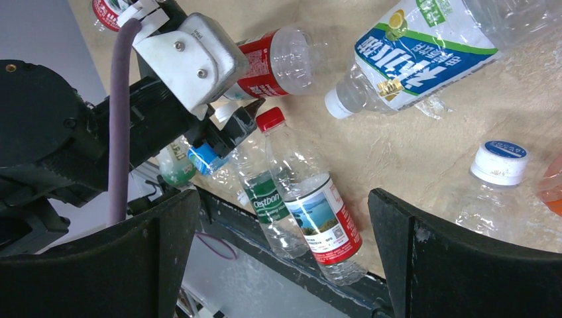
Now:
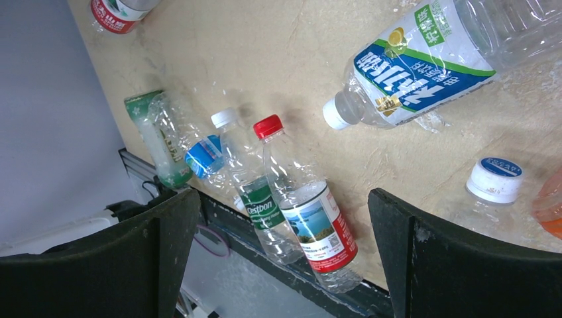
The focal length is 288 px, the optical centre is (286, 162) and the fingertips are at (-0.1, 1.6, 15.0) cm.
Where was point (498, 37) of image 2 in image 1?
[499, 13]
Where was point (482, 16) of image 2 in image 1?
out of view
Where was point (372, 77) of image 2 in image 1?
[374, 61]
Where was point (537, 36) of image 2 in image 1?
[539, 10]
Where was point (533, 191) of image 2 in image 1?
[538, 174]
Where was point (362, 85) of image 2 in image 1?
[364, 71]
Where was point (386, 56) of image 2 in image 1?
[387, 40]
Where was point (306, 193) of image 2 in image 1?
[309, 185]
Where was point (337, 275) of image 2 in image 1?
[342, 267]
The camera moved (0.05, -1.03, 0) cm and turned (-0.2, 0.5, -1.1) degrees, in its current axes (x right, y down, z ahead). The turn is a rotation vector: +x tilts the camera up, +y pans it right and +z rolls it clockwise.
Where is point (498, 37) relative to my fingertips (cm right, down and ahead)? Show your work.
Match in image 1: (499, 13)
Lens distortion: small
Corrected for the turn = (499, 13) rotated by (0.2, -0.5, 1.1) degrees = (498, 17)
Disparity in y = 17 - 37 = -20 px
Pixels from centre = 17 - 162 = -145 px
Depth = (focal length * move down - pixels from centre * move ahead) / disparity = (288 * (-1.03) - (-145) * 0) / (-20) = (-296.64 - 0) / (-20) = -296.64 / (-20) = 14.8 cm
Right of the camera ≈ 11.1 cm
Down from the camera ≈ -6.6 cm
Offset = (right, down, depth) - fingertips = (11.1, -6.6, 14.8) - (-0.1, 1.6, 15.0) = (11.2, -8.2, -0.2) cm
Between the fingers? no
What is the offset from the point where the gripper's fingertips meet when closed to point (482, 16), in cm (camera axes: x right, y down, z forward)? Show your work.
Match in image 1: out of view, so can't triangulate
Depth by eye ≈ 14.3 cm
Right of the camera ≈ 10.0 cm
Down from the camera ≈ -7.4 cm
Offset = (right, down, depth) - fingertips = (10.0, -7.4, 14.3) - (-0.1, 1.6, 15.0) = (10.1, -9.0, -0.7) cm
Between the fingers? no
